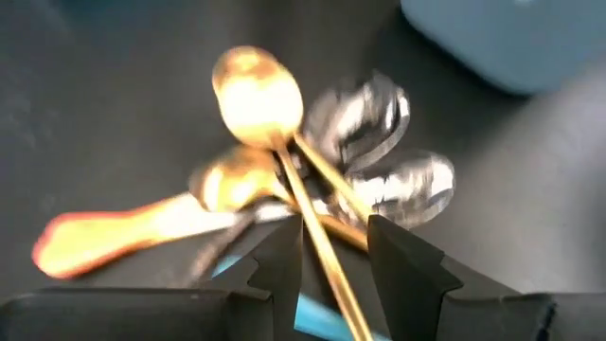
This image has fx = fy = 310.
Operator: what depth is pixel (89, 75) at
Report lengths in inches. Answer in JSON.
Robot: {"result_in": 6.5}
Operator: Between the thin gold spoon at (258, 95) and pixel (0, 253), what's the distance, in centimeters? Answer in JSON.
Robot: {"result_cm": 12.1}
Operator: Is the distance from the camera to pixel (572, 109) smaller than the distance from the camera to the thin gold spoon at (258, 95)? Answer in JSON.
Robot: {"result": false}
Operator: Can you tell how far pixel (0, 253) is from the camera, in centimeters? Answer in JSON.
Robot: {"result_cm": 11.8}
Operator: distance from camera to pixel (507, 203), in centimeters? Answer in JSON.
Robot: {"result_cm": 15.7}
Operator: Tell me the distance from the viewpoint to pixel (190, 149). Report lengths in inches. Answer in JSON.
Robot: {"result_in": 5.9}
